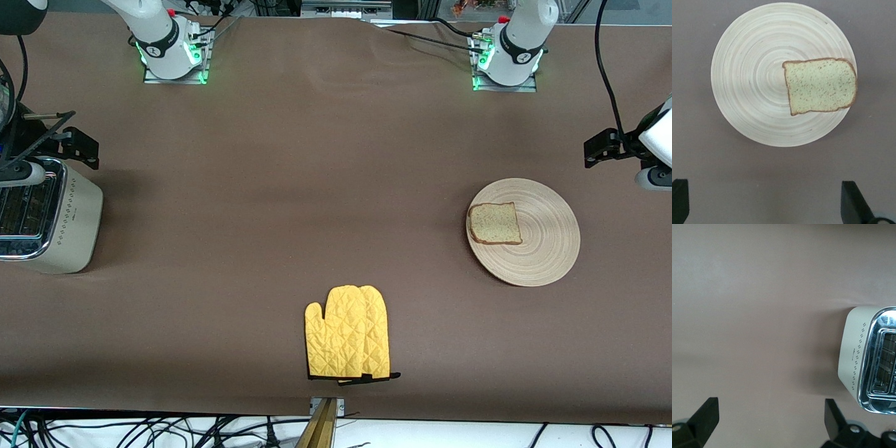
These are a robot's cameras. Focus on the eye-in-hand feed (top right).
Can you confirm the jaws are lined up with the plate @ (753, 78) to within 0.03 m? Reply YES or NO.
NO
what is distance of the plate @ (753, 78) to the camera
Report lengths in m. Digits only.
0.557
